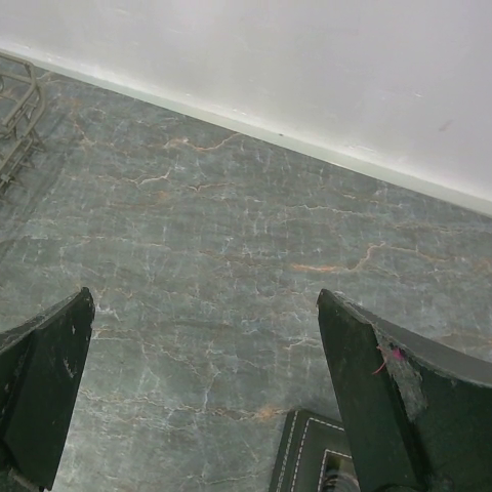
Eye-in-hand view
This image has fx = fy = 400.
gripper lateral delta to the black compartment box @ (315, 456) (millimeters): right 87
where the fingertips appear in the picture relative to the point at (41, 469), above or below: above
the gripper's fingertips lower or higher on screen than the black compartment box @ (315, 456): higher
